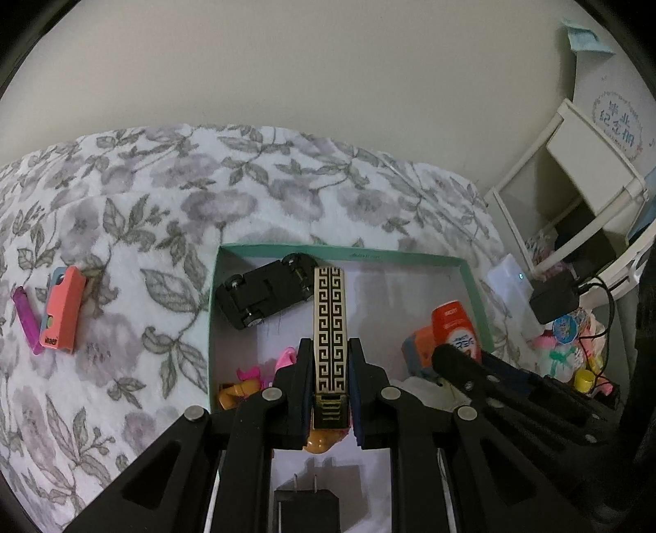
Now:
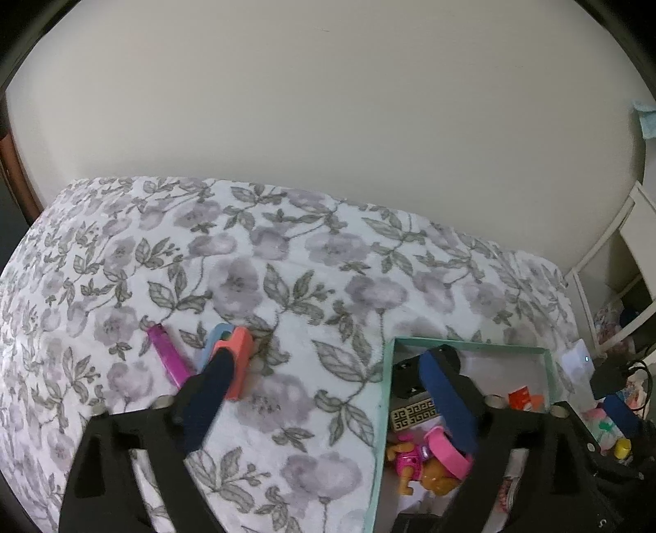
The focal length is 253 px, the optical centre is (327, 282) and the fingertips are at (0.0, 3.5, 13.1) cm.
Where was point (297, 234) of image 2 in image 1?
[145, 165]
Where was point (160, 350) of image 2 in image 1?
[20, 314]
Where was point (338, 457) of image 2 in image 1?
[176, 413]
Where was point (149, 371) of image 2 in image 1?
[16, 339]
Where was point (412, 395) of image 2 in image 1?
[250, 322]
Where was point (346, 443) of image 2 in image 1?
[181, 393]
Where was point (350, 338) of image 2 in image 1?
[182, 261]
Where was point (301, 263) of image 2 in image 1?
[141, 190]
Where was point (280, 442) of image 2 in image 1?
[115, 397]
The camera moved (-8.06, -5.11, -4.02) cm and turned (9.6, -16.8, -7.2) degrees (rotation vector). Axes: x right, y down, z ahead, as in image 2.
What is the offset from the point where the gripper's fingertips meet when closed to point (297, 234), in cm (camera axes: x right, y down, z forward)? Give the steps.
Same point in image 1: (145, 165)
Lens distortion: too large to triangulate
Depth by eye: about 31.5 cm
Right of the camera = (x - centre x) * depth / focal length = (297 - 327) * 31.5 / 253 = -3.7 cm
Down from the camera = (y - centre y) * depth / focal length = (234 - 282) * 31.5 / 253 = -6.0 cm
Offset = (right, down, depth) - fingertips = (-3.7, -6.0, 31.5) - (0.0, 3.5, 13.1) = (-3.7, -9.5, 18.4) cm
Between the fingers? no
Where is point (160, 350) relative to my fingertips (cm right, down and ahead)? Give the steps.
Same point in image 1: (20, 314)
Lens distortion: too large to triangulate
Depth by eye: about 20.1 cm
Right of the camera: about -16.2 cm
Down from the camera: about 6.7 cm
Offset = (right, down, depth) - fingertips = (-16.2, 6.7, 20.1) - (0.0, 3.5, 13.1) = (-16.2, 3.2, 7.0) cm
Between the fingers? no
